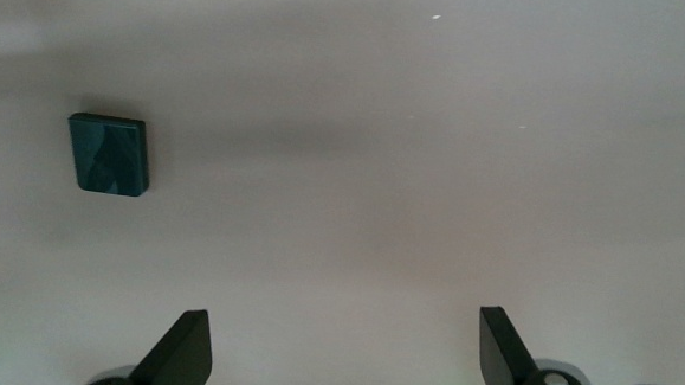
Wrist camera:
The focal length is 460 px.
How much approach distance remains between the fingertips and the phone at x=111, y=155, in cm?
31.1
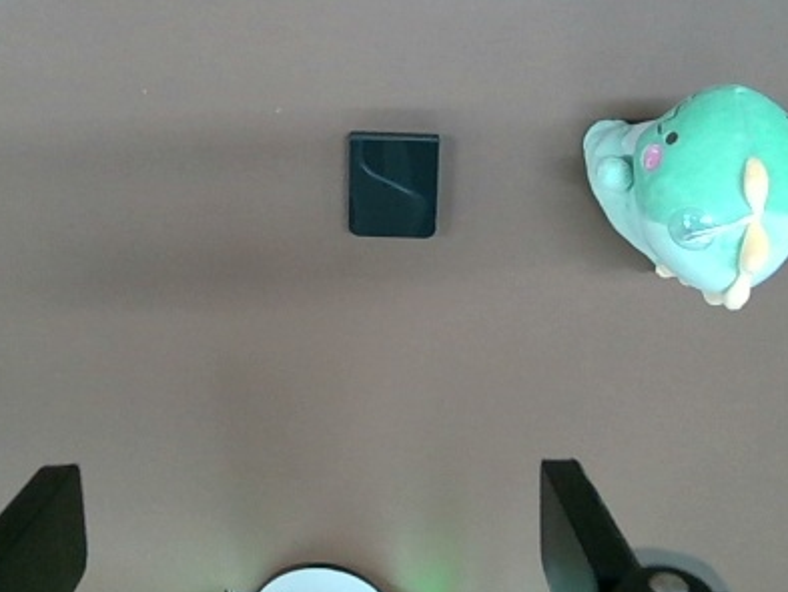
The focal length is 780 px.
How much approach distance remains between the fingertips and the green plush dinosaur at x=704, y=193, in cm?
28.0
